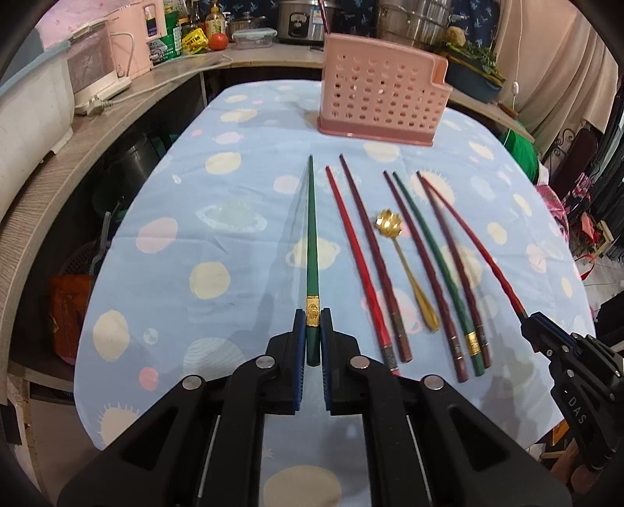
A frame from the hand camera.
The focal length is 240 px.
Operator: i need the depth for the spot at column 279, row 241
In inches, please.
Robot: about 8.1 inches
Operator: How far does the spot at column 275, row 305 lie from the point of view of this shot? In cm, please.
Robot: about 17.5 centimetres
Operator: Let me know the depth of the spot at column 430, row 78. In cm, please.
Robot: about 22.5 centimetres
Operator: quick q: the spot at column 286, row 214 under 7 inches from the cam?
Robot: no
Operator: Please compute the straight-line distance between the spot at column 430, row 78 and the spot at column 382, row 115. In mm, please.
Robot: about 90 millimetres
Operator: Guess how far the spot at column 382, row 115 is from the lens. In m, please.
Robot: about 0.281 metres
